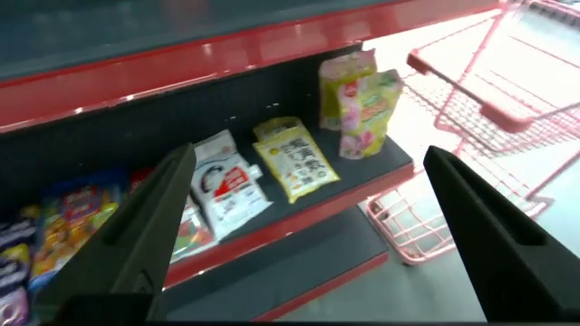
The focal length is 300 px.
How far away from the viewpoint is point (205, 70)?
0.308 metres

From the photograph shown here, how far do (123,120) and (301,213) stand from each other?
0.426m

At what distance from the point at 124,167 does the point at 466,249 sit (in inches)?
29.31

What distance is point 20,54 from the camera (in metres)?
0.273

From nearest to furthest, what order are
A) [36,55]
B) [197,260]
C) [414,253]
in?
[36,55] → [197,260] → [414,253]

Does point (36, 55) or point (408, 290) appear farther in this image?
point (408, 290)

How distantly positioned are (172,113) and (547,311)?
698 millimetres

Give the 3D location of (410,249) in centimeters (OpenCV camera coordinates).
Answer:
(42.0, 28.0, 102.2)

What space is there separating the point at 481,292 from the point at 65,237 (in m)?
0.679

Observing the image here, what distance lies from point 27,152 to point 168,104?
279mm

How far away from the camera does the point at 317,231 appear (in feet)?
3.405

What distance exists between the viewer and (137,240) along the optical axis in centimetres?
7.9

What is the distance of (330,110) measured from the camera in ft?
2.485

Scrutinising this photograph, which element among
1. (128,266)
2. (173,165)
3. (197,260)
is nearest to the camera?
(128,266)

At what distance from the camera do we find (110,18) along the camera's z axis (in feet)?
1.078

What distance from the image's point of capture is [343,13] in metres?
0.344

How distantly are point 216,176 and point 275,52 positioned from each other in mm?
374

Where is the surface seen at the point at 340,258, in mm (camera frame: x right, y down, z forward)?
(169, 299, 981)

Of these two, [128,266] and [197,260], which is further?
[197,260]

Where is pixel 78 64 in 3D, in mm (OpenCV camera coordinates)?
(-191, -94, 267)

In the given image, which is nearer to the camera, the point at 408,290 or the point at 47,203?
the point at 47,203

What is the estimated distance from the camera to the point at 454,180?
0.340 ft

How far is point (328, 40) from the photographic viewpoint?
1.148 ft
